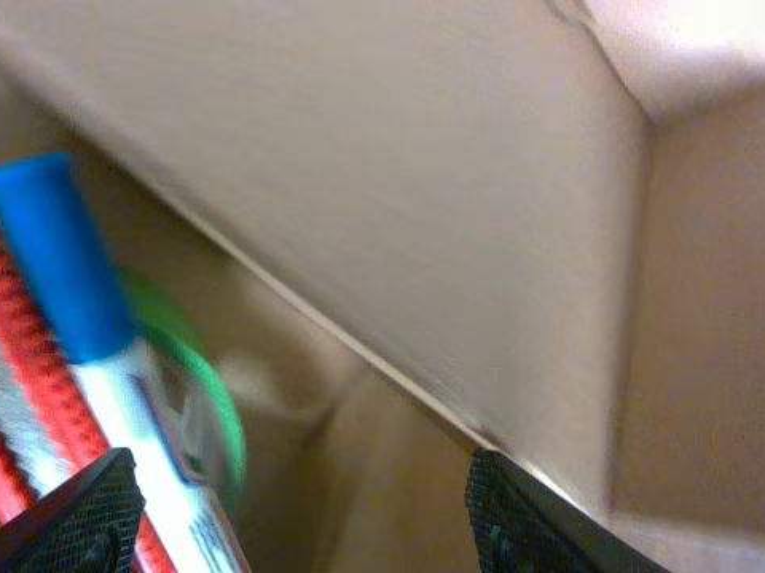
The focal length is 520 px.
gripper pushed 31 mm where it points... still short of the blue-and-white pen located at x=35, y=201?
Nope.
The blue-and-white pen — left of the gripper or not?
Yep.
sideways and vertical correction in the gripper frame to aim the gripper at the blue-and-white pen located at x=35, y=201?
Left: 49 mm, then up: 46 mm.
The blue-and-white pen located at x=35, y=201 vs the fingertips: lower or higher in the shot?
Higher.
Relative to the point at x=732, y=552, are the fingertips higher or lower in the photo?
Higher.
